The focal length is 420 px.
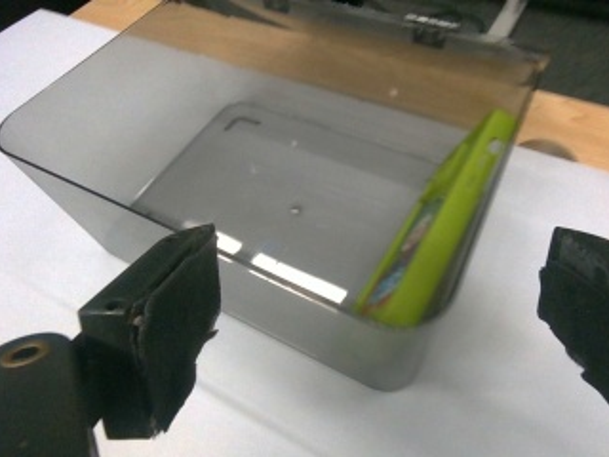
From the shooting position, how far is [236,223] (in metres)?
0.29

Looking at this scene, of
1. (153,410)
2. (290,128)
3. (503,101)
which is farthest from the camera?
(290,128)

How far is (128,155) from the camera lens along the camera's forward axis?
0.951 ft

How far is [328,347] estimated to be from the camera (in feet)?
0.62

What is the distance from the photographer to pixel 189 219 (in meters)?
0.29

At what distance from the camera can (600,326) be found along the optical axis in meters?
0.07

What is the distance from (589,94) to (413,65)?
1330 mm

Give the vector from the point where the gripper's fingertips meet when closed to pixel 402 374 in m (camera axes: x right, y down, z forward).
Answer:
(0.028, 0.062, 0.079)

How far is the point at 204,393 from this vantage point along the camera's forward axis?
227 millimetres

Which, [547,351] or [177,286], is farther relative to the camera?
[547,351]

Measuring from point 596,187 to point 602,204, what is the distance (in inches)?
0.58

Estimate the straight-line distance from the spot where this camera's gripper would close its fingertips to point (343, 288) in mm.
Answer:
143

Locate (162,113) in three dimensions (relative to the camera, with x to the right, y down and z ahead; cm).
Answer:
(-10.0, -8.2, 30.3)

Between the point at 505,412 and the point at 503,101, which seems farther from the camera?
the point at 503,101

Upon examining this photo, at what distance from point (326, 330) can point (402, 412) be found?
0.08 m

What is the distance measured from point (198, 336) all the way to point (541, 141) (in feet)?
1.10

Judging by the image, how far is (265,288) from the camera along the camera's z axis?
0.16 meters

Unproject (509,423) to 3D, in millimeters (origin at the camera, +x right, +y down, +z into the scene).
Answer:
(102, 98, 198)

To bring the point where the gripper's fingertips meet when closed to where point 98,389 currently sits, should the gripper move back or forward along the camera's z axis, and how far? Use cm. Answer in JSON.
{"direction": "back", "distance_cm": 4.3}

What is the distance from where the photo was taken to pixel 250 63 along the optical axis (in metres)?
0.33

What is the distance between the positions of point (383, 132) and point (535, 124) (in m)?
0.14

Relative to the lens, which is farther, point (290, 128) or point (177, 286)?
point (290, 128)

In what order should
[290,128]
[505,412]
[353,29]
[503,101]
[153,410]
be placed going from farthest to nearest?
[290,128]
[353,29]
[503,101]
[505,412]
[153,410]

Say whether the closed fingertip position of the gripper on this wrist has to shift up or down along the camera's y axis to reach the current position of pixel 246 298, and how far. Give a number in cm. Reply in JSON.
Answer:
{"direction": "down", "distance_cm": 2.5}

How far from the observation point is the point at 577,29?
1.42 meters

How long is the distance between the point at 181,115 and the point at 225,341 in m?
0.18

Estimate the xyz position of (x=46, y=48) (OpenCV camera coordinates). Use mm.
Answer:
(-260, -182, 438)
